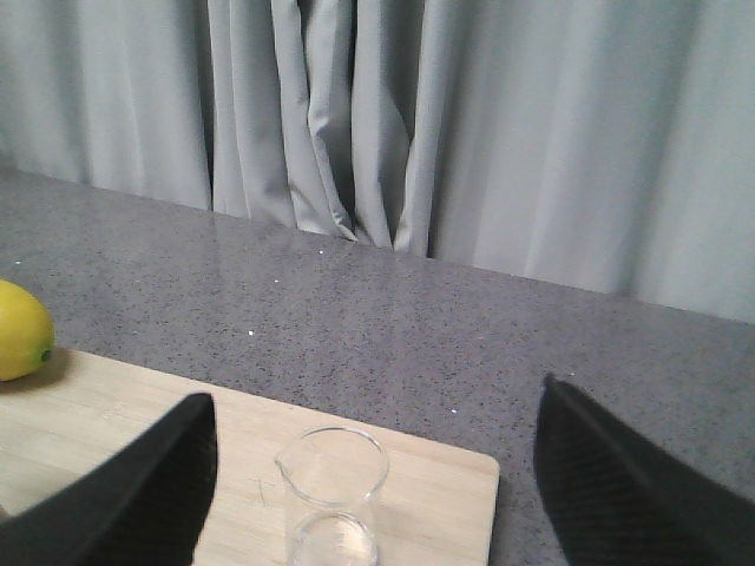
Which way is the lemon, left or right of the gripper jaws?
Left, I think.

What is the distance between the camera and the lemon?
Depth: 36.7 cm.

